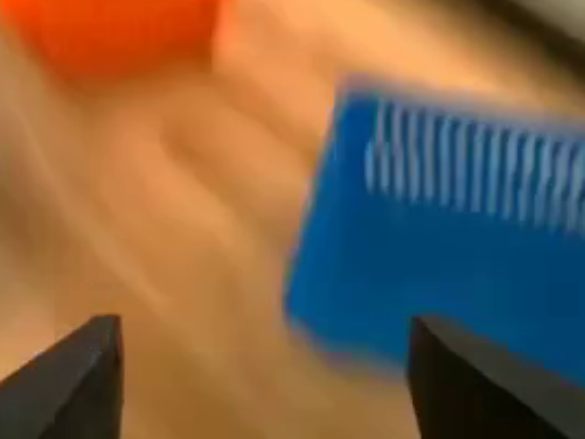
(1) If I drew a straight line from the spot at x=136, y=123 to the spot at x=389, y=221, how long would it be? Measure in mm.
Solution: 132 mm
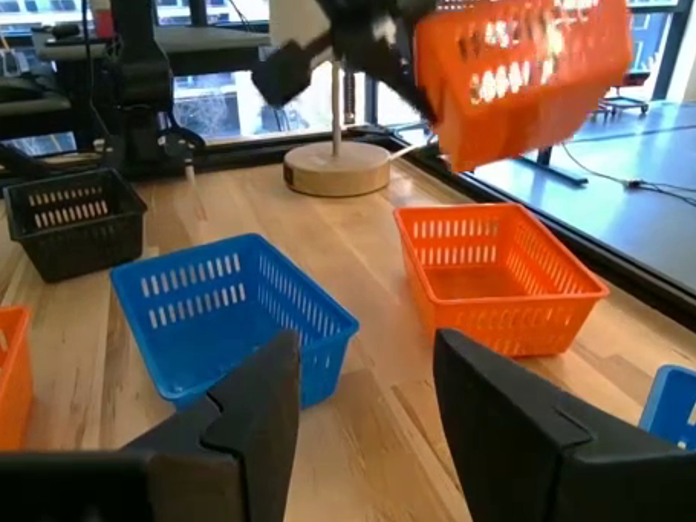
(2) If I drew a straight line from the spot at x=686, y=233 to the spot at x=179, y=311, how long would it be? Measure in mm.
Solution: 2694 mm
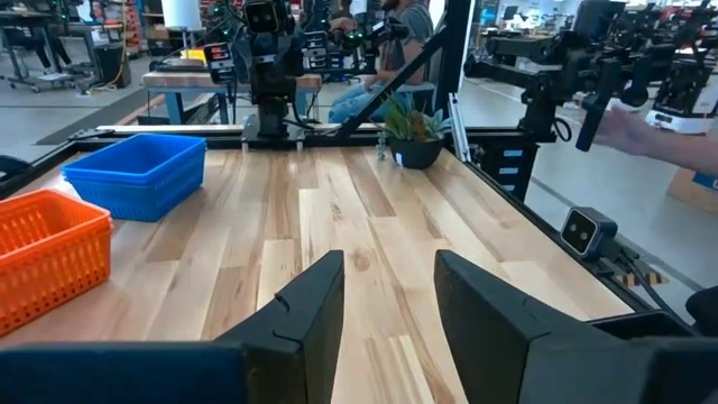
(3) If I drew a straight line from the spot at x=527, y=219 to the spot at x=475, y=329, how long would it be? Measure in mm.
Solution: 489 mm
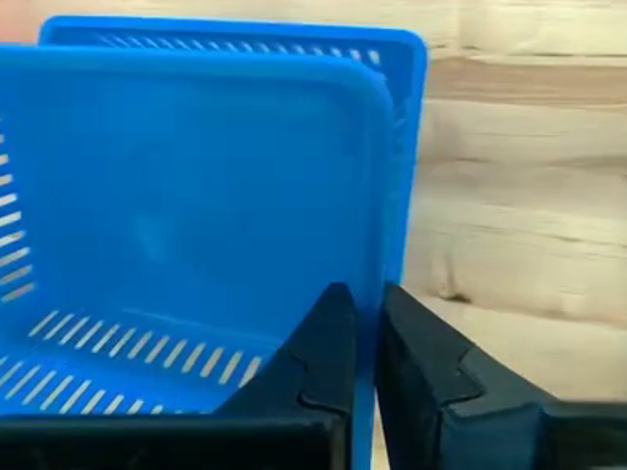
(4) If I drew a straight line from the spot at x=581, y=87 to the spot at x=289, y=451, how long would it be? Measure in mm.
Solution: 223 mm
